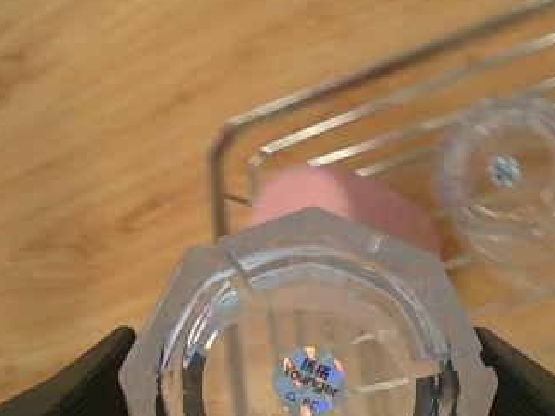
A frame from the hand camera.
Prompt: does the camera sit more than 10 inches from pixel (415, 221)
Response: yes

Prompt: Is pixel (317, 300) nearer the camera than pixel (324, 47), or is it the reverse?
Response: pixel (317, 300)

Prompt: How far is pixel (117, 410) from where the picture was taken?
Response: 4.8 inches

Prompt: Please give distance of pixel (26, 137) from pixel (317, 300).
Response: 21.2 inches

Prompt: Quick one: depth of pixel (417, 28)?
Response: 17.7 inches

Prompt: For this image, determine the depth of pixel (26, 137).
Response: 23.8 inches

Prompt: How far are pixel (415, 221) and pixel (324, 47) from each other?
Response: 7.1 inches

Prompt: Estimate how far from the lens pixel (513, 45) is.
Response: 16.3 inches

